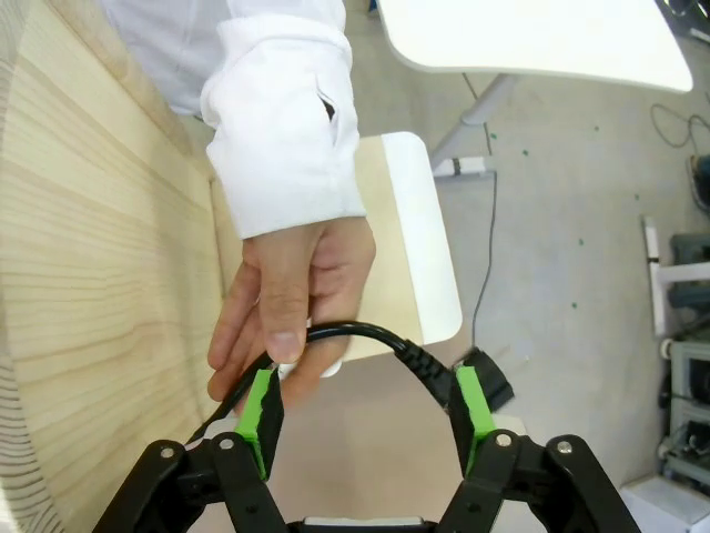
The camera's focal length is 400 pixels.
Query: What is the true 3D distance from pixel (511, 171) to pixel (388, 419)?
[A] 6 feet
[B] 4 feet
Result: [B] 4 feet
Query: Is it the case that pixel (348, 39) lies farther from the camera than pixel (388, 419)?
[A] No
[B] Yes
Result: [B] Yes
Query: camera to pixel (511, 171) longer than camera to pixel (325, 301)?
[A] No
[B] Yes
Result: [B] Yes
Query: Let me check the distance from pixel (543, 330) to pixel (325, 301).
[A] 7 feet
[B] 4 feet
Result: [B] 4 feet
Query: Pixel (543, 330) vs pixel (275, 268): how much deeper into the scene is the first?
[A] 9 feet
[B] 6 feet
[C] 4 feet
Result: [C] 4 feet
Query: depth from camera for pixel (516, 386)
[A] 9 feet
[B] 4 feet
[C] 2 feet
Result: [B] 4 feet
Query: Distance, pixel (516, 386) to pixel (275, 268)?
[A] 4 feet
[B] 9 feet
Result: [A] 4 feet
